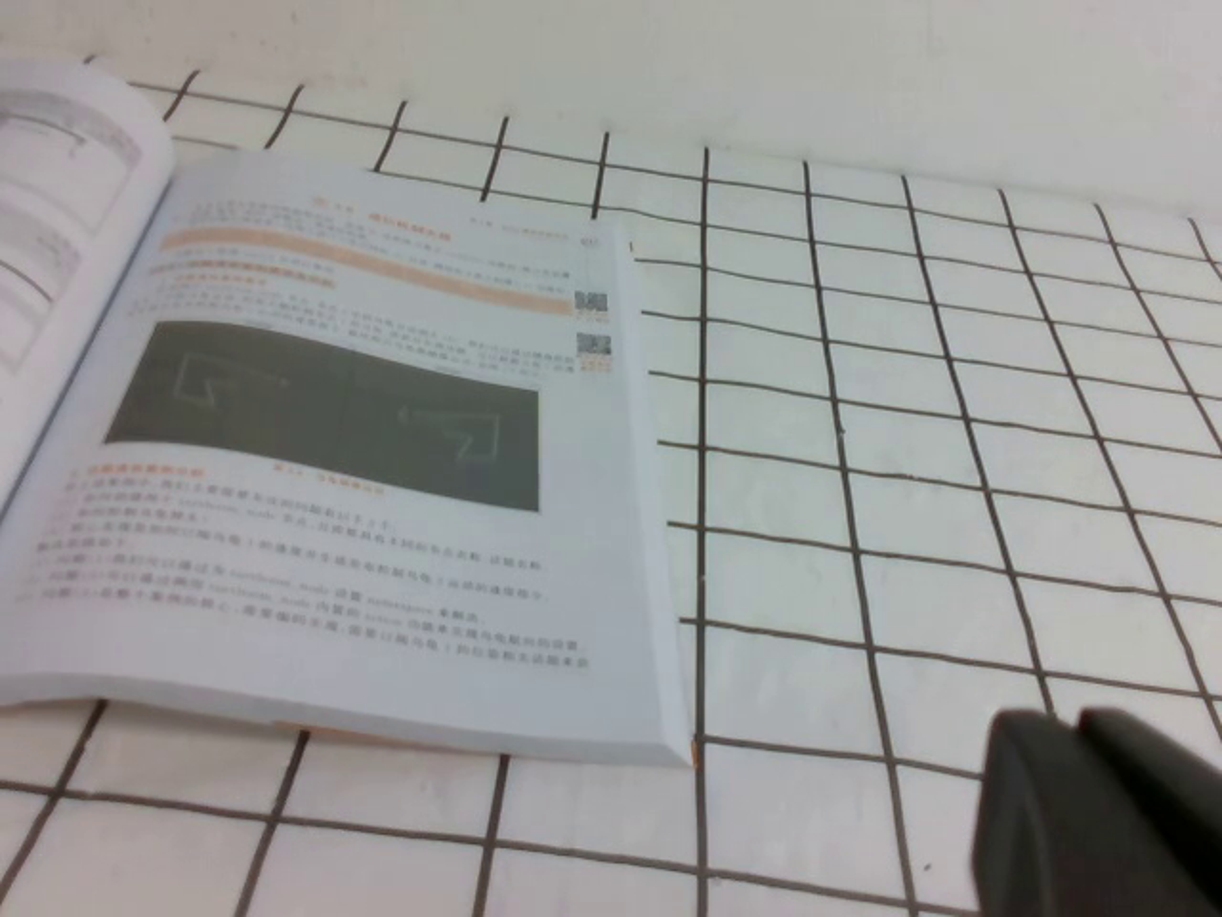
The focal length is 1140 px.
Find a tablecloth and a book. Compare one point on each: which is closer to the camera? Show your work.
Tablecloth: pixel (917, 480), depth: about 39.1 cm
Book: pixel (344, 480), depth: about 32.6 cm
Comparison: 32.6 < 39.1
Answer: book
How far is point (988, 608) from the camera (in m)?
0.348
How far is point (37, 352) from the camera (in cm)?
33.8
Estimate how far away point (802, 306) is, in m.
0.467
